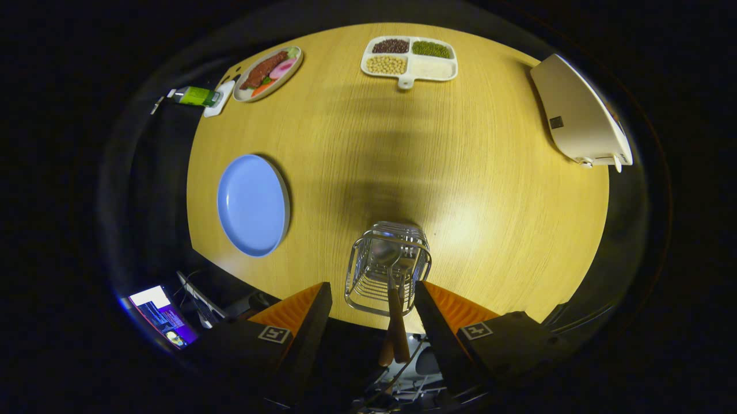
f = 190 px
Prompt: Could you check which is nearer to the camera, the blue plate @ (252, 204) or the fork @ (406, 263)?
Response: The fork.

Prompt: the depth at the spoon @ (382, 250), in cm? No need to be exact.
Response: 26cm.

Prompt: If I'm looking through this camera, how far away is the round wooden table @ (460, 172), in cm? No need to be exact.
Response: 23cm.

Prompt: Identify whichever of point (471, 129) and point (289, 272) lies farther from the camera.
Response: Point (289, 272).

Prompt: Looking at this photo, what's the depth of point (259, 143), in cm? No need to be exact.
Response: 30cm.

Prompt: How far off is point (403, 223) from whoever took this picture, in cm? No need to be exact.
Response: 26cm.

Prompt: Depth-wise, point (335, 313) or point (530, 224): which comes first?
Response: Point (530, 224).

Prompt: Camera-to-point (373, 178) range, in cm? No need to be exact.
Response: 26cm.

